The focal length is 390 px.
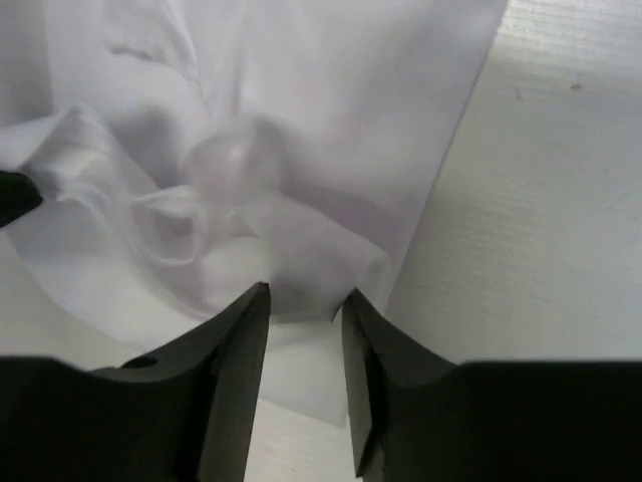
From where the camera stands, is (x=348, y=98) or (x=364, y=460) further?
(x=348, y=98)

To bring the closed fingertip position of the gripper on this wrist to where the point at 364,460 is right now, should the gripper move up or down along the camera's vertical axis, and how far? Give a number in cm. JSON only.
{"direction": "down", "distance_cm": 3.1}

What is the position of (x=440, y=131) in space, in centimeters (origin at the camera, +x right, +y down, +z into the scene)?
(5.0, -4.8, 16.3)

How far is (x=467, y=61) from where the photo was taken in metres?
0.15

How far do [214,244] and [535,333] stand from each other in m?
0.16

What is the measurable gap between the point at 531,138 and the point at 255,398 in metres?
0.14

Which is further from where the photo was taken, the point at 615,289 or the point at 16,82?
the point at 16,82

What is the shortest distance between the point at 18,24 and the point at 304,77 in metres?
0.16

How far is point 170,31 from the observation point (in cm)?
17.1

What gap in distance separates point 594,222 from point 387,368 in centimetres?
13.7

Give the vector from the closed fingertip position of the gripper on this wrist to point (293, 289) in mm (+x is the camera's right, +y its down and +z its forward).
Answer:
(-5, 0, 6)

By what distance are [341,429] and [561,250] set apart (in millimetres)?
174

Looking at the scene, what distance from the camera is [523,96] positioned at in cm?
14.9

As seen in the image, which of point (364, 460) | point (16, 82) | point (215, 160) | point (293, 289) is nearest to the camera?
point (364, 460)

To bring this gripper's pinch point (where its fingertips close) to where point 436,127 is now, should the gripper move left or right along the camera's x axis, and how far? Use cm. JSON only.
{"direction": "right", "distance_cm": 5.4}

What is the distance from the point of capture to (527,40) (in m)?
0.14

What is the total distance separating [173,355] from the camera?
78 millimetres

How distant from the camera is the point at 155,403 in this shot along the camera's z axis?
0.165ft

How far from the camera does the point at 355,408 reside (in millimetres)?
105

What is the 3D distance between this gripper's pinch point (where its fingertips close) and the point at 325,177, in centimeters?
6.4

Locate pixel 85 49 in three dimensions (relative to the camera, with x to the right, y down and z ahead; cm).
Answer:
(-12.2, -10.2, 20.0)

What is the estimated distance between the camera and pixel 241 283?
0.559 feet

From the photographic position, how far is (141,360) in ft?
0.25

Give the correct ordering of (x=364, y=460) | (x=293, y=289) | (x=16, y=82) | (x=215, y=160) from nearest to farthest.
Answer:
(x=364, y=460), (x=293, y=289), (x=215, y=160), (x=16, y=82)

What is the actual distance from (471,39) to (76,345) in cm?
34.7

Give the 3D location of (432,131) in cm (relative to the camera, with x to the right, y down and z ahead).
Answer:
(4.7, -4.9, 16.4)
